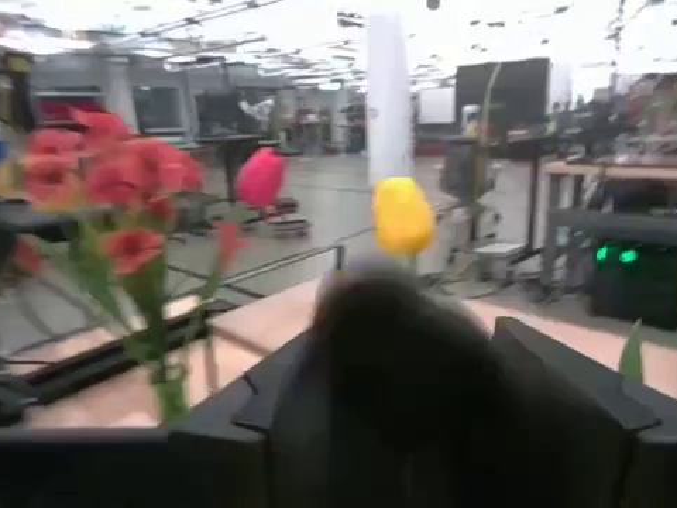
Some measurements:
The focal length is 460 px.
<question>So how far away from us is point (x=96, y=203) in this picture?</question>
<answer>That's 313 millimetres.</answer>
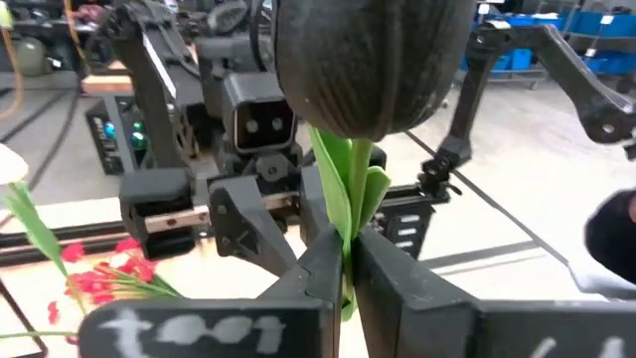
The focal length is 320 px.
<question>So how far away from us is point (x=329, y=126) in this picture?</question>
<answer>That's 83 millimetres.</answer>
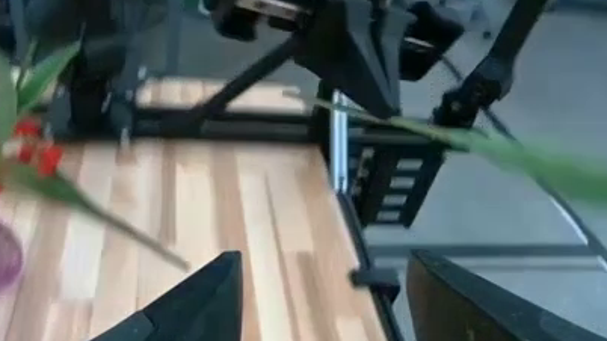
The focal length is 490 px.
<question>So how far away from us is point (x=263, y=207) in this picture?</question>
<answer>That's 682 millimetres.</answer>
